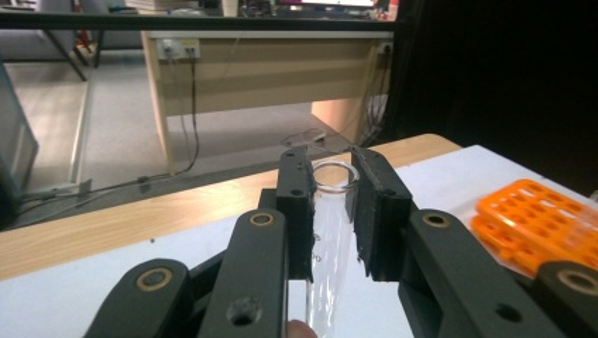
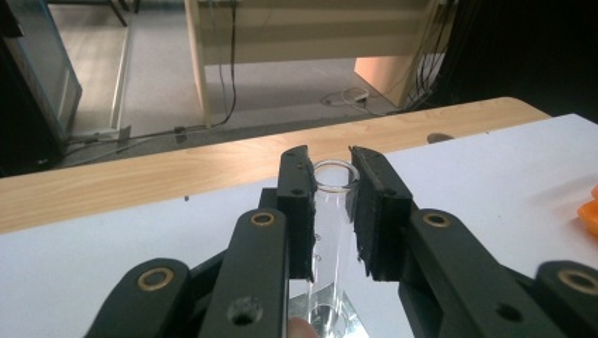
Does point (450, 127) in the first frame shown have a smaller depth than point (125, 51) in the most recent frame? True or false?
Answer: True.
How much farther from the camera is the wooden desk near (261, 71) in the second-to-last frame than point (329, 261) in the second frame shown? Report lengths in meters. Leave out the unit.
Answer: 1.43
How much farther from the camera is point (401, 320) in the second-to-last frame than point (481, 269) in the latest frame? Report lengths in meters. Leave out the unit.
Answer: 0.22
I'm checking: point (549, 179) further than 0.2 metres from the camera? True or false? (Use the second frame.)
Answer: True.
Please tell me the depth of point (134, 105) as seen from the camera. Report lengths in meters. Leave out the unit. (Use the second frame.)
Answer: 1.71
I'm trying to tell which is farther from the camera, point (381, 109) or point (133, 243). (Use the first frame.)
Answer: point (381, 109)
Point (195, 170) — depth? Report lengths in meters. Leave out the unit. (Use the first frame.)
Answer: 1.62
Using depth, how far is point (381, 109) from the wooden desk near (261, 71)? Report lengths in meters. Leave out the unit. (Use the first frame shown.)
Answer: 0.77
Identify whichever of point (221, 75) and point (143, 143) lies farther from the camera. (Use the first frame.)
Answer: point (143, 143)
